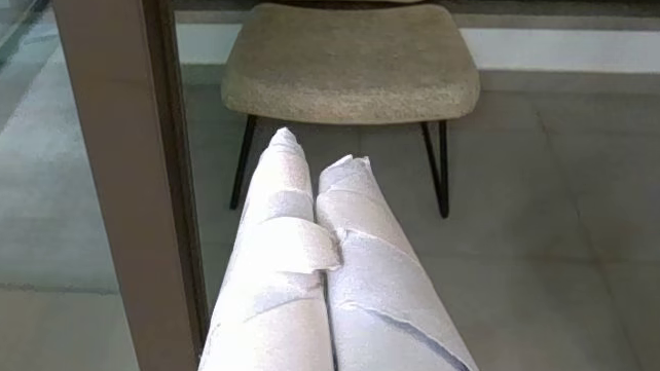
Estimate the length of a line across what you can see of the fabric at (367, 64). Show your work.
Real size ≈ 63.3 cm
Endpoints: (227, 63), (474, 65)
Size in the image = √((474 - 227)² + (65 - 63)²) = 247 px
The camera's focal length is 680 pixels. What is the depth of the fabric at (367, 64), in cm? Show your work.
Distance from the camera = focal length × real size / size in the image = 680 × 63.3 / 247 = 174.3 cm
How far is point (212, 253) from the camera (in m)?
1.735
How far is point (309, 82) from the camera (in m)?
1.701
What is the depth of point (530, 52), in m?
2.325
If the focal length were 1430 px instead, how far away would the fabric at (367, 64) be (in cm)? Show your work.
Distance from the camera = focal length × real size / size in the image = 1430 × 63.3 / 247 = 366.5 cm
